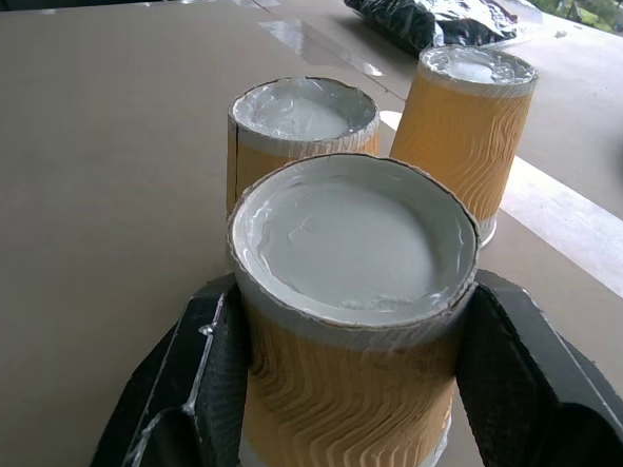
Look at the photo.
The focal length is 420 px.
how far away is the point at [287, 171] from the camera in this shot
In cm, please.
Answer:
10.4 cm
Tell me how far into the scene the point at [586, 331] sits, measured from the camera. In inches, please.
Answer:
6.6 in
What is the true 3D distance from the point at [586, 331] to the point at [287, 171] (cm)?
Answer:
14.6 cm
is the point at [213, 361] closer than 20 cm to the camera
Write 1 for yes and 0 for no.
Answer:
1
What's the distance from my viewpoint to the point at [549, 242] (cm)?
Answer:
21.1 cm
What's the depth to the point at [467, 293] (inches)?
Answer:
3.0 in
